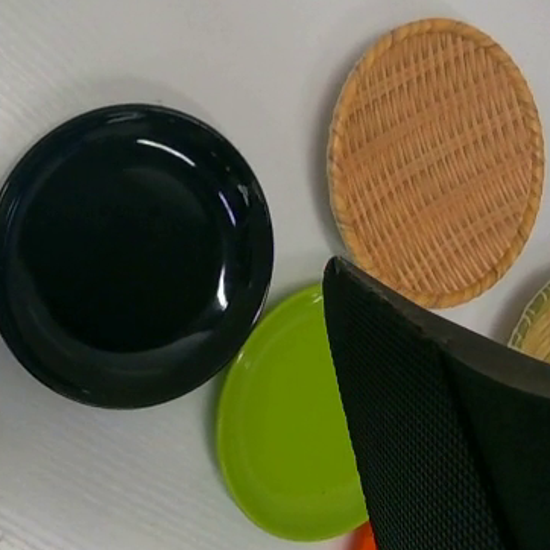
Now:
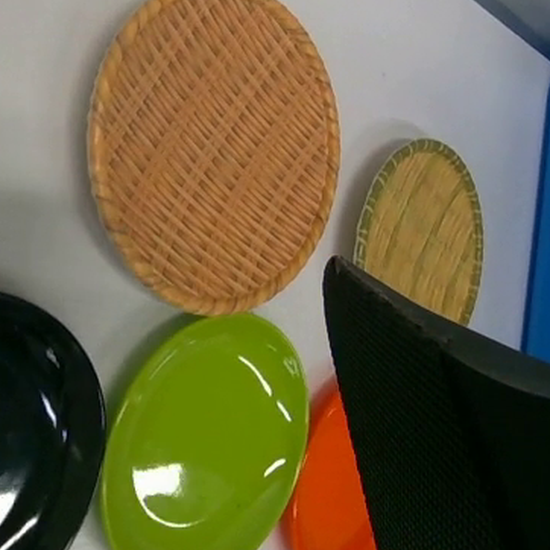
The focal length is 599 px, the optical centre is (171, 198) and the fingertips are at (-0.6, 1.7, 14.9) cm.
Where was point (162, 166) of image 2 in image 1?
[382, 148]
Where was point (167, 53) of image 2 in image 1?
[419, 68]
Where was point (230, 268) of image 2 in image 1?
[403, 262]
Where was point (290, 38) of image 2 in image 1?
[521, 110]
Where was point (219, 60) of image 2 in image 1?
[456, 97]
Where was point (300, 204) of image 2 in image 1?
[480, 251]
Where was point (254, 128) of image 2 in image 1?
[463, 167]
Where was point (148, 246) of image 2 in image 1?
[350, 195]
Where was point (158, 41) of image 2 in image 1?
[417, 54]
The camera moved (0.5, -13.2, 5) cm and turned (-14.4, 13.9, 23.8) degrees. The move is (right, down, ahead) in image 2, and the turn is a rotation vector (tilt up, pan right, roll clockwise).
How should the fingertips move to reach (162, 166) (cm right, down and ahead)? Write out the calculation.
Same point in image 1: (382, 148)
Lens distortion: small
Without the rotation = (382, 148) rotated by (14.4, -13.9, -23.8) degrees = (171, -55)
Disparity in y = -55 − 166 = -221 px
Pixels from centre = -55 − 198 = -253 px
Depth = (focal length × move down − pixels from centre × move ahead) / disparity = (599 × (-13.2) − (-253) × 5) / (-221) = (-7906.8 − (-1265)) / (-221) = -6641.8 / (-221) = 30.1 cm
Right of the camera = (x − centre x) × depth / focal length = (162 − 171) × 30.1 / 599 = -0.5 cm
Down from the camera = (y − centre y) × depth / focal length = (166 − 198) × 30.1 / 599 = -1.6 cm
Offset = (right, down, depth) − fingertips = (-0.5, -1.6, 30.1) − (-0.6, 1.7, 14.9) = (0.1, -3.3, 15.2) cm
Would closing now pinch that exact spot? no
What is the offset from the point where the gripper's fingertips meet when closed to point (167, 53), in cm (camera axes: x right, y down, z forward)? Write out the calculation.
Same point in image 1: (419, 68)
Lens distortion: small
Without the rotation = (419, 68) rotated by (14.4, -13.9, -23.8) degrees = (175, -153)
Disparity in y = -153 − 53 = -206 px
Pixels from centre = -153 − 198 = -351 px
Depth = (focal length × move down − pixels from centre × move ahead) / disparity = (599 × (-13.2) − (-351) × 5) / (-206) = (-7906.8 − (-1755)) / (-206) = -6151.8 / (-206) = 29.9 cm
Right of the camera = (x − centre x) × depth / focal length = (167 − 171) × 29.9 / 599 = -0.2 cm
Down from the camera = (y − centre y) × depth / focal length = (53 − 198) × 29.9 / 599 = -7.2 cm
Offset = (right, down, depth) − fingertips = (-0.2, -7.2, 29.9) − (-0.6, 1.7, 14.9) = (0.4, -8.9, 15.0) cm
Would closing now pinch that exact spot? no
